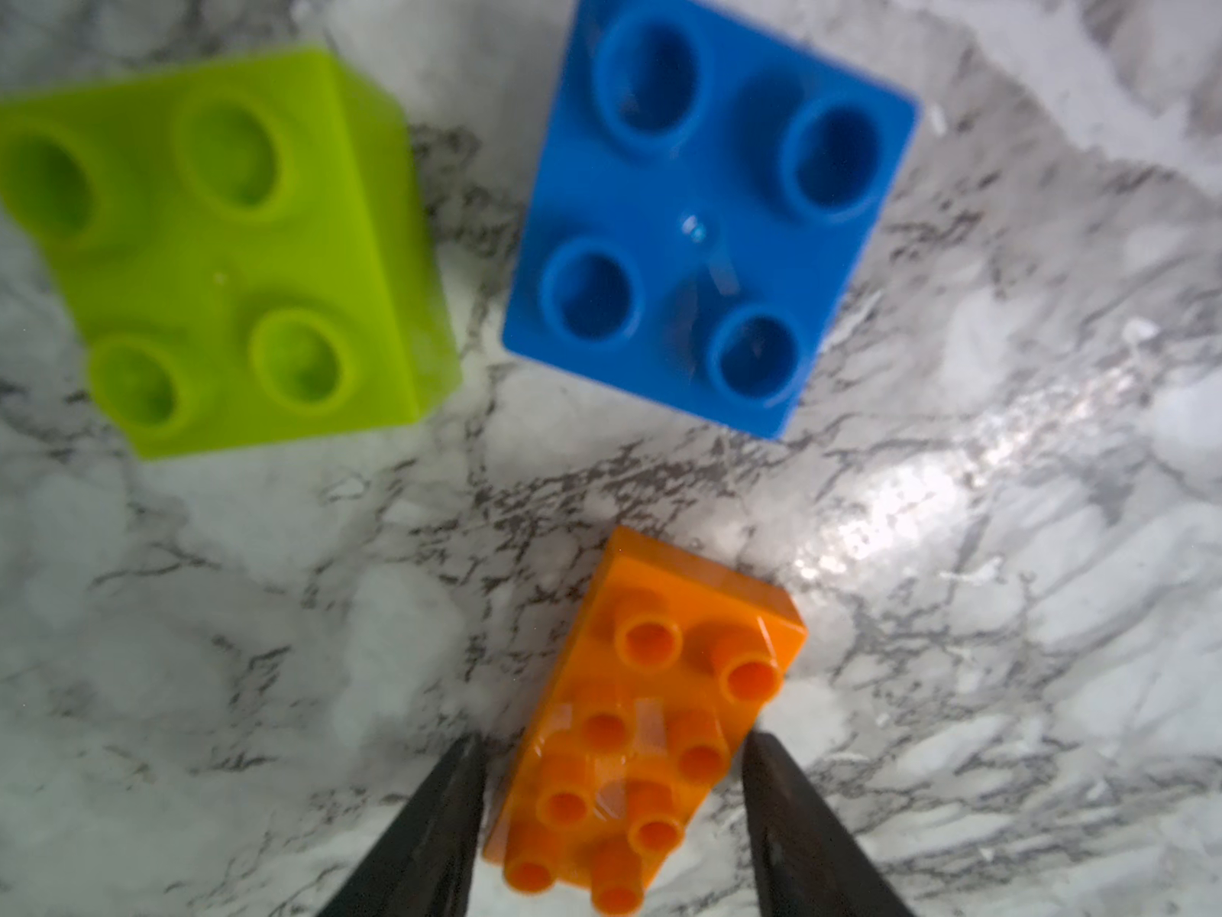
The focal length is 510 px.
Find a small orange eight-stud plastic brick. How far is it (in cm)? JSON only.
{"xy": [683, 635], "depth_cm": 7.2}
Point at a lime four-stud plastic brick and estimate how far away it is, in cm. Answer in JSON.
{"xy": [228, 247], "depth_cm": 4.9}
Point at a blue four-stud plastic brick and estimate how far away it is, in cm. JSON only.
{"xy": [699, 215], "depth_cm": 5.1}
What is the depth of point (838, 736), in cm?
9.1
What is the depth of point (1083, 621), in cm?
8.6
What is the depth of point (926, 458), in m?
0.074
